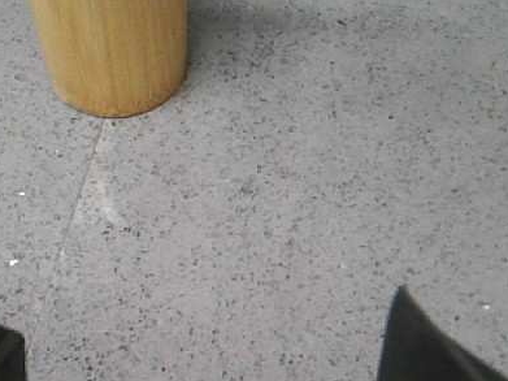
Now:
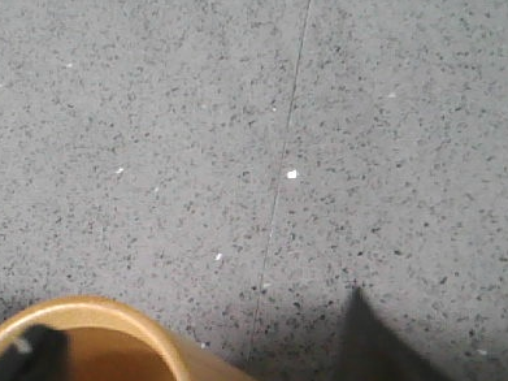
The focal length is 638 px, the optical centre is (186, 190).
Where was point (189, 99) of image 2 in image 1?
out of view
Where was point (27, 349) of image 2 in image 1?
on the gripper
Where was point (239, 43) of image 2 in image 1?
out of view
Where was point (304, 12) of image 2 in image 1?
out of view
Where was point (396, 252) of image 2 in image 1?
out of view
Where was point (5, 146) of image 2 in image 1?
out of view
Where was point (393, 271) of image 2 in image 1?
out of view
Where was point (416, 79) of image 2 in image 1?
out of view
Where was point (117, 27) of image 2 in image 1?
out of view
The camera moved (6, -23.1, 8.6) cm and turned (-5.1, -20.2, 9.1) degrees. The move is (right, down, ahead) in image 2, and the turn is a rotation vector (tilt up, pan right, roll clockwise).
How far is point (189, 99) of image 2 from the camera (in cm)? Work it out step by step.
Match in image 1: out of view, so can't triangulate
Depth by eye ≈ 36.8 cm
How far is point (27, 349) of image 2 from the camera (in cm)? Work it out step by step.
Match in image 1: it moves with the camera, so can't triangulate
Depth by eye ≈ 10.0 cm
